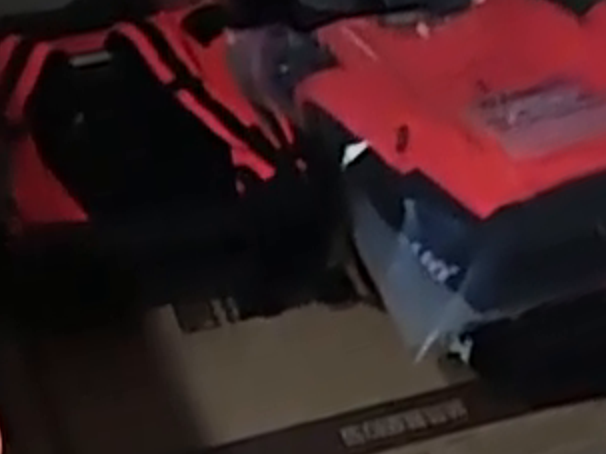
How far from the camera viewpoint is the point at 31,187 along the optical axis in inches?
59.42

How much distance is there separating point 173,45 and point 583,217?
629 millimetres

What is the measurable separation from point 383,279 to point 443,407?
177 millimetres

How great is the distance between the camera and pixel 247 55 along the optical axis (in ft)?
6.016

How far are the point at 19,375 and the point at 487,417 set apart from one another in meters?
0.551

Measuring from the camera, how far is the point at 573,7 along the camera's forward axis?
189.0 cm

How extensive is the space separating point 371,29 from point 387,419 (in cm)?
56.3

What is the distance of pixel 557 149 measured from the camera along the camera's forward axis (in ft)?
5.109

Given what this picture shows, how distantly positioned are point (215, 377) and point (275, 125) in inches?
12.72

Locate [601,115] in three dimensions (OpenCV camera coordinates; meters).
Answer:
(0.366, -0.138, 1.646)

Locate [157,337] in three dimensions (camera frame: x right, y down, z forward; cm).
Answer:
(-17.9, 13.5, 157.6)

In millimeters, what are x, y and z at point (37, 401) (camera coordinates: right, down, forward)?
(-310, 203, 1487)

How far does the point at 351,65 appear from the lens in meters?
1.696

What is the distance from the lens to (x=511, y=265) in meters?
1.467

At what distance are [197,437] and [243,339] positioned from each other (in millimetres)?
135

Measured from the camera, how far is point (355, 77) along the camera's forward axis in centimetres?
167.8

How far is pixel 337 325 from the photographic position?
63.75 inches

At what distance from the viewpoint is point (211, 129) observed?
5.256ft
